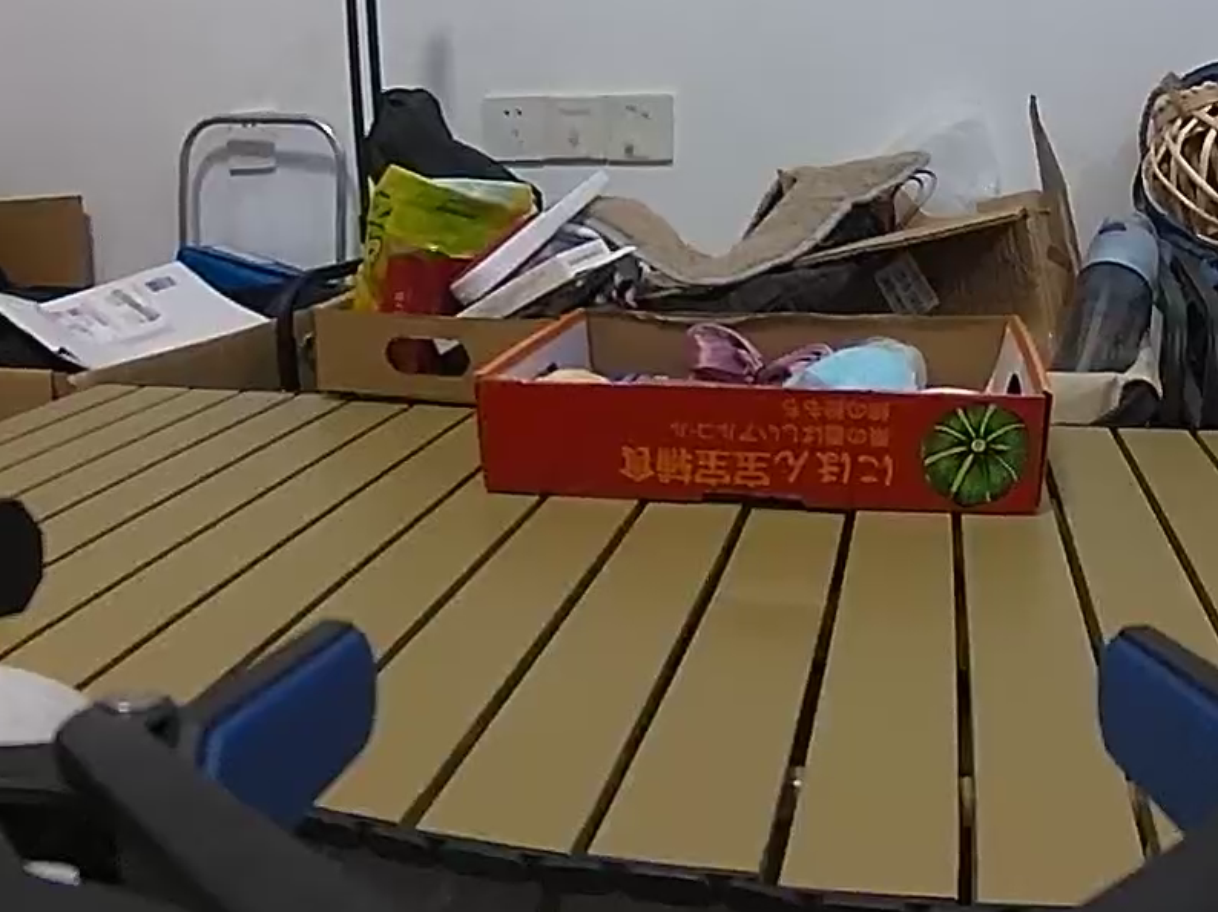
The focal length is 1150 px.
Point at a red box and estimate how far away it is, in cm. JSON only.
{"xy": [962, 446], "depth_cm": 59.7}
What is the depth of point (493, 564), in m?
0.542
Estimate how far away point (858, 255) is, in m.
0.934
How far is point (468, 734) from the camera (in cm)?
38.9
